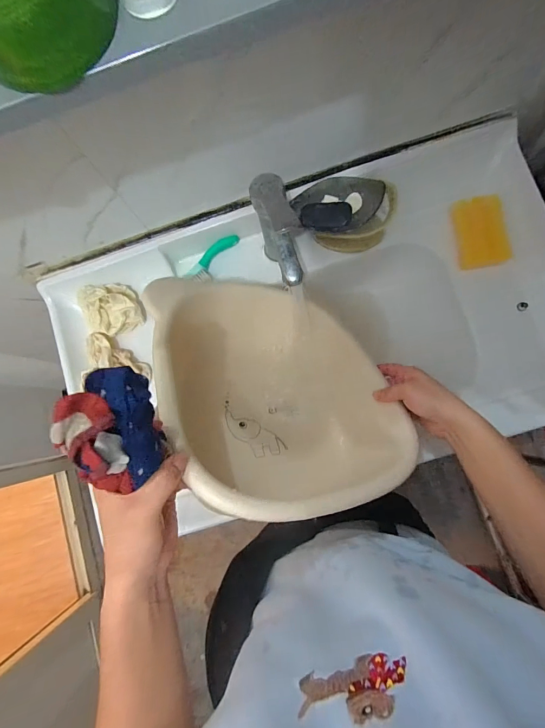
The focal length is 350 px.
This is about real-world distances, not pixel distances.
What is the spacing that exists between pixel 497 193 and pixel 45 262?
28.09 inches

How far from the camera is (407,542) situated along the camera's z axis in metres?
0.427

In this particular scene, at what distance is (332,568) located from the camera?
365mm

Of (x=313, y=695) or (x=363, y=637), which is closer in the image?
(x=313, y=695)

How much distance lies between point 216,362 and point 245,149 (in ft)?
0.981

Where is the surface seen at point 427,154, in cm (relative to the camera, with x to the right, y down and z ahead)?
(23.7, -32.0, 53.7)

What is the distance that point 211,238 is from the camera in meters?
0.596

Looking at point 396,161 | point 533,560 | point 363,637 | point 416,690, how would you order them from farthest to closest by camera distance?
point 396,161 → point 533,560 → point 363,637 → point 416,690

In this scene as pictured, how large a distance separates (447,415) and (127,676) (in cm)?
40.1

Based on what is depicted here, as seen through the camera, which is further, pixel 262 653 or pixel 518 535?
pixel 518 535

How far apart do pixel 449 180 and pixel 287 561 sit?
0.603 meters

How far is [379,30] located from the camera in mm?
378

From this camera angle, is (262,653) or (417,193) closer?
(262,653)

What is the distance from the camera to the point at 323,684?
232 mm

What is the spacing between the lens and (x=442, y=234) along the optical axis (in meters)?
0.560

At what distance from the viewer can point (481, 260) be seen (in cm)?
55.2

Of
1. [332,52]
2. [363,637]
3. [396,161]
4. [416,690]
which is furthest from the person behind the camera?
[396,161]

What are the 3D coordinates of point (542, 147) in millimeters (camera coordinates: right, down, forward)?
(448, -359, 582)

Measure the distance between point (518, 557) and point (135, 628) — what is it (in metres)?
0.371

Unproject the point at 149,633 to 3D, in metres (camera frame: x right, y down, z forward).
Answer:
(-0.103, 0.225, 0.293)

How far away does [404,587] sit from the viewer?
0.920 ft

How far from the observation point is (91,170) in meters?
0.419

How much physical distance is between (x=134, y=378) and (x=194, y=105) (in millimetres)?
329
